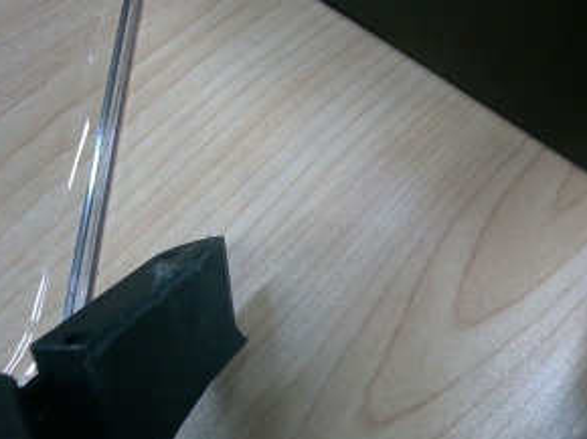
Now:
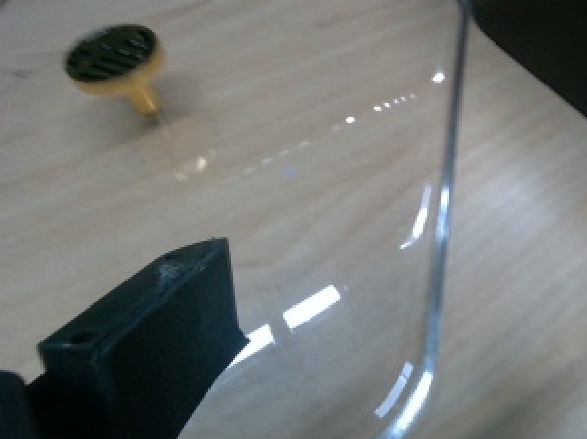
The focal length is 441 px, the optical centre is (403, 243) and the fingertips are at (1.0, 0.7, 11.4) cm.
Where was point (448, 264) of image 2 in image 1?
[111, 197]
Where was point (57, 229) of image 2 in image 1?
out of view
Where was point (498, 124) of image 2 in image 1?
[195, 11]
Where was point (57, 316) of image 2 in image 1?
out of view
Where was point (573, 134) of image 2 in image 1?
[289, 9]
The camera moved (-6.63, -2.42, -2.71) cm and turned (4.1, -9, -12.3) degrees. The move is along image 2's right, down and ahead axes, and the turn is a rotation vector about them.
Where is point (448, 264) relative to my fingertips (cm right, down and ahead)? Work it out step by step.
Match in image 1: (111, 197)
Lens distortion: small
Without the rotation = (111, 197) rotated by (-4.1, 9, 12.3) degrees = (215, 182)
Disparity in x = 215 − 448 = -233 px
Pixels from centre = 215 − 403 = -188 px
Depth = (focal length × move right − pixels from centre × move ahead) / disparity = (441 × (-6.63) − (-188) × (-2.71)) / (-233) = (-2923.83 − 509.48) / (-233) = -3433.31 / (-233) = 14.7 cm
Right of the camera = (x − centre x) × depth / focal length = (448 − 403) × 14.7 / 441 = 1.5 cm
Down from the camera = (y − centre y) × depth / focal length = (264 − 243) × 14.7 / 441 = 0.7 cm
Offset = (right, down, depth) − fingertips = (1.5, 0.7, 14.7) − (1.0, 0.7, 11.4) = (0.5, 0.0, 3.3) cm
Between the fingers? no
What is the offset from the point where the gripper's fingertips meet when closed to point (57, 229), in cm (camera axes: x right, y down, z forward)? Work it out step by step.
Match in image 1: out of view, so can't triangulate
Depth ≈ 16.0 cm
Right of the camera = (x − centre x) × depth / focal length = (57 − 403) × 16.0 / 441 = -12.6 cm
Down from the camera = (y − centre y) × depth / focal length = (229 − 243) × 16.0 / 441 = -0.5 cm
Offset = (right, down, depth) − fingertips = (-12.6, -0.5, 16.0) − (1.0, 0.7, 11.4) = (-13.6, -1.2, 4.6) cm
Between the fingers? no
